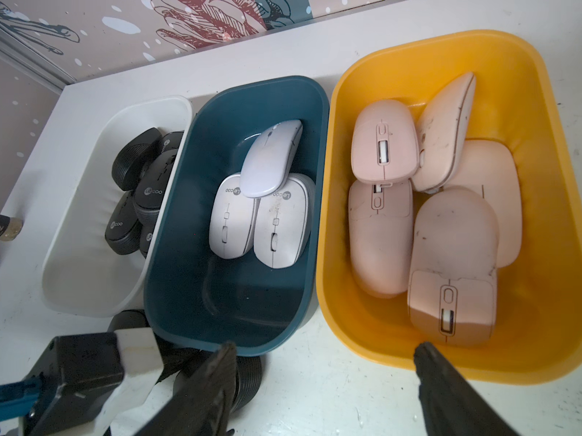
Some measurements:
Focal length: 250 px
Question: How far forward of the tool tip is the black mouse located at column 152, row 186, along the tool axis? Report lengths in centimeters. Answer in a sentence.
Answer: The along-axis distance from the fingertips to the black mouse located at column 152, row 186 works out to 19 cm.

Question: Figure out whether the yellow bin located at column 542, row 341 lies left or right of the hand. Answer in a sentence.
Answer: From the hand's current position, the yellow bin located at column 542, row 341 is to the right.

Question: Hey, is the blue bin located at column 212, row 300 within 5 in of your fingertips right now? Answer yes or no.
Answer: no

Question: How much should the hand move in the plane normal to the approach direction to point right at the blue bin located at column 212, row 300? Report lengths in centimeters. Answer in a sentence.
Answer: To line the gripper up with the blue bin located at column 212, row 300 in its own frame, it should move 13 cm to the left and 11 cm down.

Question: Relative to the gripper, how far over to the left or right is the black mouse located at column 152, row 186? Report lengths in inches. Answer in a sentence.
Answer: The off-center distance of the black mouse located at column 152, row 186 from the gripper centerline is 8 in to the left.

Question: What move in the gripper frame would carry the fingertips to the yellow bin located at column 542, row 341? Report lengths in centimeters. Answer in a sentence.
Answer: In the end effector's frame, the offset from the fingertips to the yellow bin located at column 542, row 341 is 13 cm to the right, 4 cm down and 4 cm forward.

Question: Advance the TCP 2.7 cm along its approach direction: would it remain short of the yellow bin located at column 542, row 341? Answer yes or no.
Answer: yes

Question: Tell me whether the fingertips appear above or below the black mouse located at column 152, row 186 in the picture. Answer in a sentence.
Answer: In the picture, the fingertips are below the black mouse located at column 152, row 186.

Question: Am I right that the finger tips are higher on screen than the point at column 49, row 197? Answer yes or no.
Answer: No.

